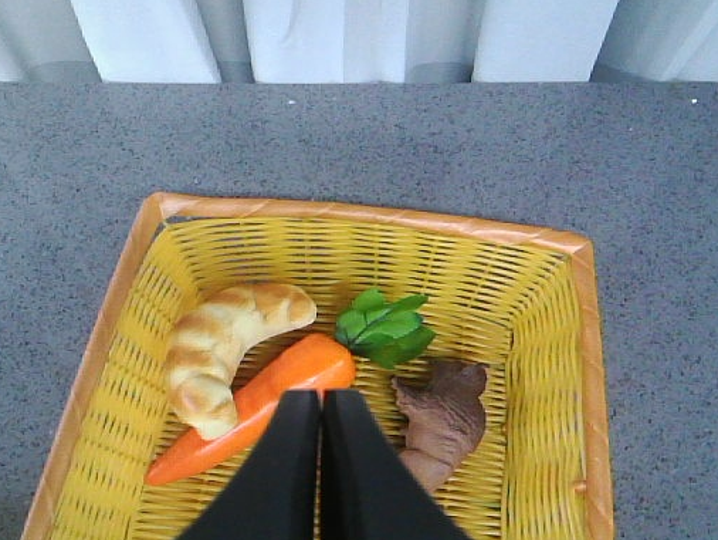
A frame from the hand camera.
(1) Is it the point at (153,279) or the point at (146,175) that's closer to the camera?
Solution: Should be the point at (153,279).
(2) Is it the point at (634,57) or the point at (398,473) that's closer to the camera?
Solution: Should be the point at (398,473).
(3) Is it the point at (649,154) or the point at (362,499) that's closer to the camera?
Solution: Should be the point at (362,499).
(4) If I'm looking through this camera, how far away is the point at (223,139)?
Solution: Somewhere near 55.1cm.
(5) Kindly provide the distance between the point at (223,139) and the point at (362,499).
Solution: It's about 50.1cm.
